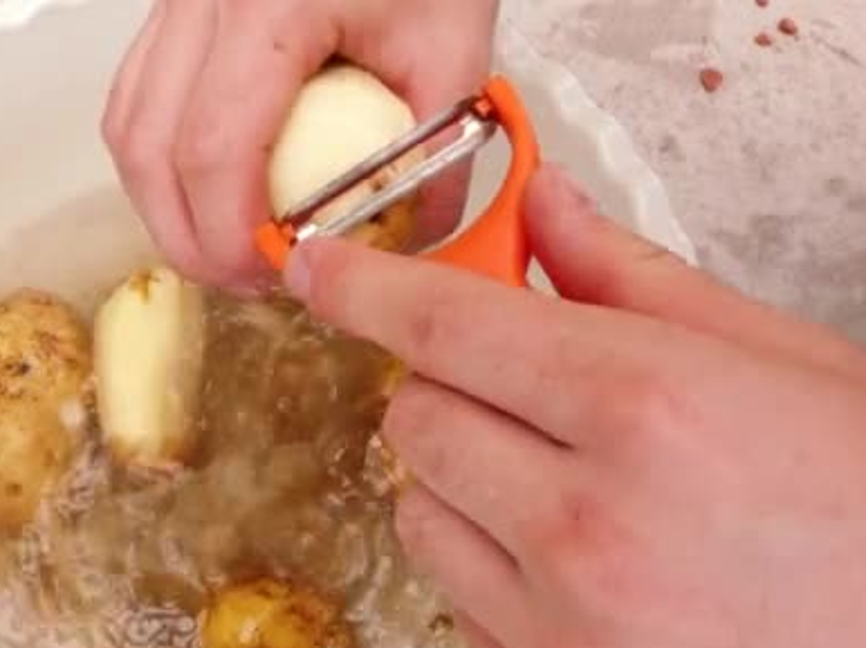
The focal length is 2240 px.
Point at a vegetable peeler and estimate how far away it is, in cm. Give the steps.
Position in the image: (472, 243)
Opposite edges: (256, 241), (539, 160)
Size in pixels = √((539 - 256)² + (241 - 160)²) = 294 px
True size ≈ 7.3 cm
Depth = focal length × true size / size in pixels = 2240 × 7.3 / 294 = 55.6 cm
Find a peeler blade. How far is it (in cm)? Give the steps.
Position in the image: (402, 182)
Opposite edges: (295, 232), (485, 117)
Size in pixels = √((485 - 295)² + (232 - 117)²) = 222 px
True size ≈ 5.5 cm
Depth = focal length × true size / size in pixels = 2240 × 5.5 / 222 = 55.5 cm
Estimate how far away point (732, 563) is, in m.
0.482
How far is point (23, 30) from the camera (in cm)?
72.0
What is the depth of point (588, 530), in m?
0.487
